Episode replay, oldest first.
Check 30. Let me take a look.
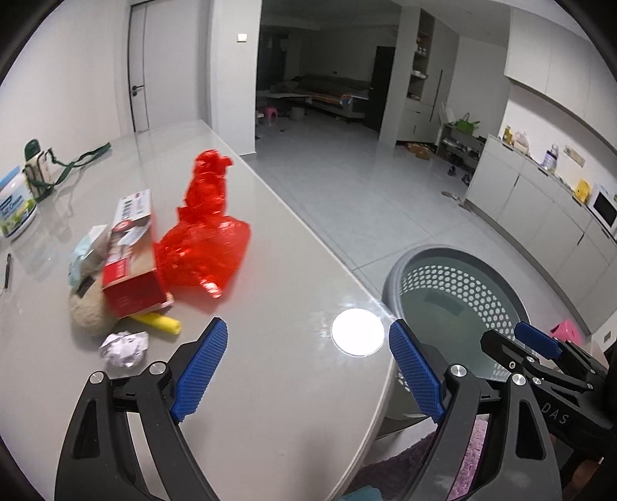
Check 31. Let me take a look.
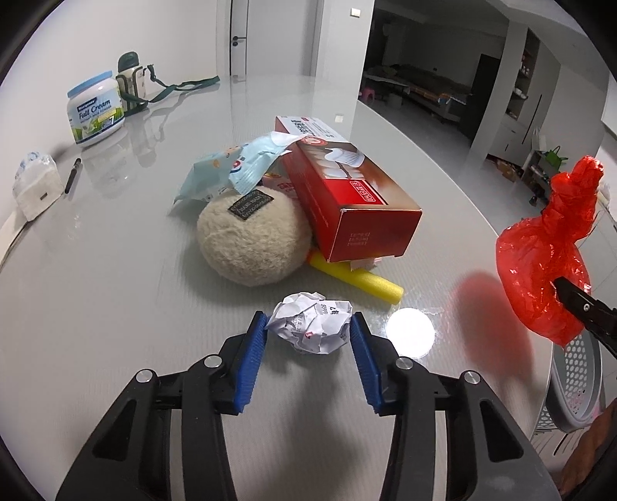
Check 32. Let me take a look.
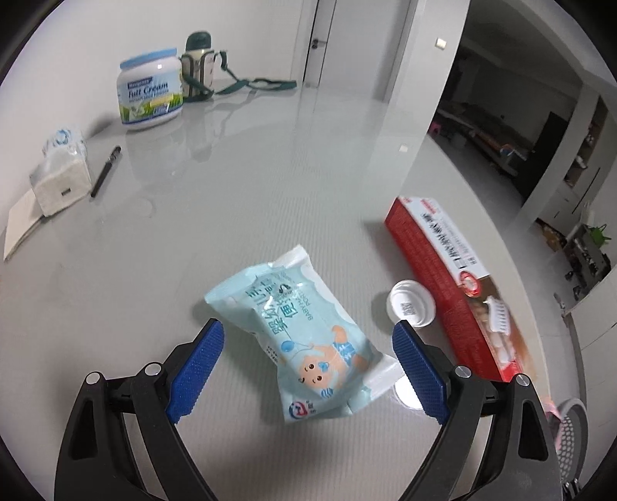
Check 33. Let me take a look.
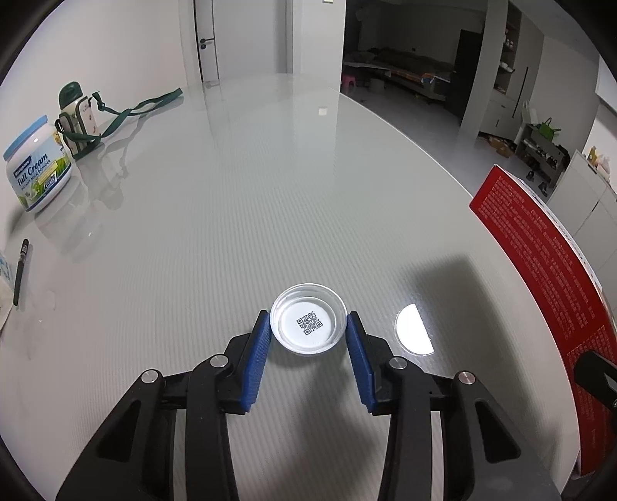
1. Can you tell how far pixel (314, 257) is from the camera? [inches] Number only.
6.3
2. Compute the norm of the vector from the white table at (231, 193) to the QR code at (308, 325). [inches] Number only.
5.6
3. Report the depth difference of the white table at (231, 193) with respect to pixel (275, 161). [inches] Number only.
-1.3
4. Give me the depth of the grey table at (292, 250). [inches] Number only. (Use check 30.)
10.8
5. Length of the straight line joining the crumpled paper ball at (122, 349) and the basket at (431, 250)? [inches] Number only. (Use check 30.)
15.9
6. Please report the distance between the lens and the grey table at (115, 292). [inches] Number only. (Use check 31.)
5.2
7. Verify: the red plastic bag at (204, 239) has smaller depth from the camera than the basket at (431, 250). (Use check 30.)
yes
